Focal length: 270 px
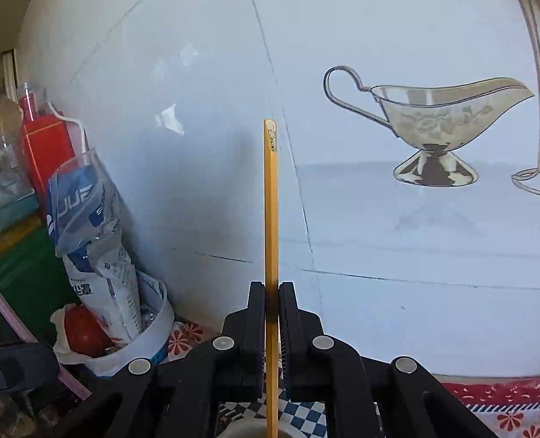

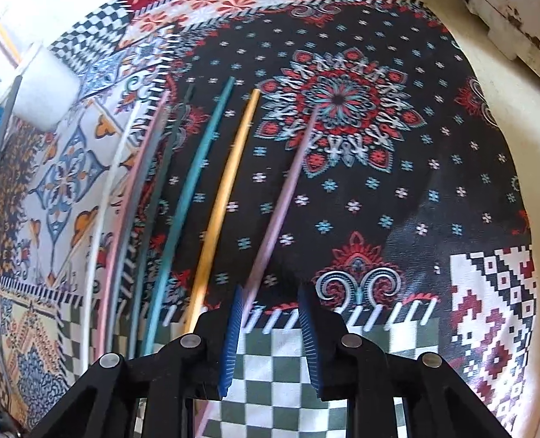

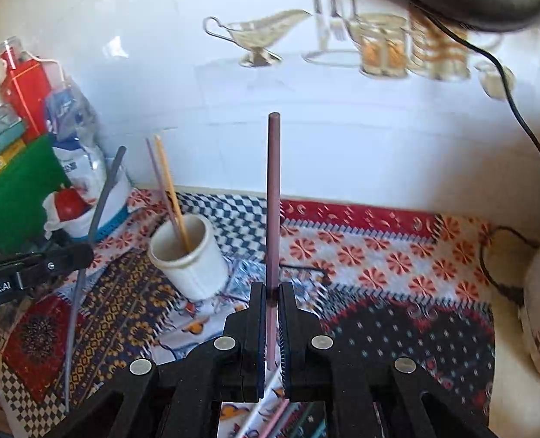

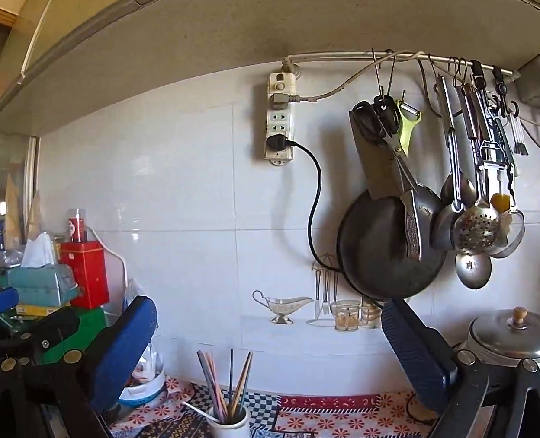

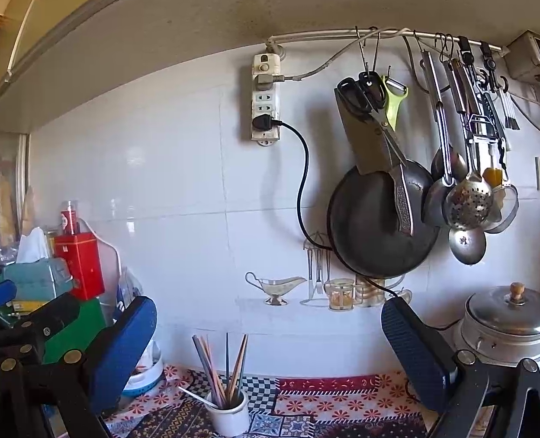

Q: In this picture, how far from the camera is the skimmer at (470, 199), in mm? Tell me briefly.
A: About 383 mm from the camera.
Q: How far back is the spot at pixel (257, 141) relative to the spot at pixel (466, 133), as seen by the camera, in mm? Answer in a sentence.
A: The gap is 179 mm.
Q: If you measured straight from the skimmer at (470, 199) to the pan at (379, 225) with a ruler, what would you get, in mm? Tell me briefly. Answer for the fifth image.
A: Looks like 186 mm.
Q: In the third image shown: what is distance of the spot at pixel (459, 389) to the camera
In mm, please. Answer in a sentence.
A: It's about 203 mm away.
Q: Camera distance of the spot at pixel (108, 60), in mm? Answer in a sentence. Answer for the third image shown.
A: It's about 333 mm away.
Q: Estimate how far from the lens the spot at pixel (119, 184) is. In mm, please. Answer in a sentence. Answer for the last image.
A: The camera is 633 mm from the spot at pixel (119, 184).
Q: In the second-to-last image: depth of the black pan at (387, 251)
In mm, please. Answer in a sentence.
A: I'd estimate 444 mm.
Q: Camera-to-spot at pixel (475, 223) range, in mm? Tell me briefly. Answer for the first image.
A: Roughly 138 mm.
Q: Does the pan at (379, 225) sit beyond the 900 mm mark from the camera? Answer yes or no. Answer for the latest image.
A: No
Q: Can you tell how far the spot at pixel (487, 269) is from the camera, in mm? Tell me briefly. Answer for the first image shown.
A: 143 mm.
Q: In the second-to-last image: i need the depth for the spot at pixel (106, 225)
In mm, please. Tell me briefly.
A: Looks like 669 mm.
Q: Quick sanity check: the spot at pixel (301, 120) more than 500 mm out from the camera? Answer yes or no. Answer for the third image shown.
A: No
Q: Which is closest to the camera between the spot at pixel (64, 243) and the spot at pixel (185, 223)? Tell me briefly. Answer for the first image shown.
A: The spot at pixel (64, 243), by the look of it.
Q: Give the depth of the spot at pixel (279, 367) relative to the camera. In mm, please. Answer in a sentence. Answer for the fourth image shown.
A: That's 576 mm.
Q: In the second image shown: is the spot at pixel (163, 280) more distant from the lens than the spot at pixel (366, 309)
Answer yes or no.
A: Yes
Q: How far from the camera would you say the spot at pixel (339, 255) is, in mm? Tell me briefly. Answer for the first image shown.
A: Approximately 207 mm.
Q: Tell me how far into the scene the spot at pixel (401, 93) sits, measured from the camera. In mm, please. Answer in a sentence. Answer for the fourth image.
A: I'd estimate 488 mm.
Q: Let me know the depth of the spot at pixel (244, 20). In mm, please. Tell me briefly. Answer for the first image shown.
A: Looks like 150 mm.
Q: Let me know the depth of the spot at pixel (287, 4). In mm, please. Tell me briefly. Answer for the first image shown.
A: Maybe 132 mm.
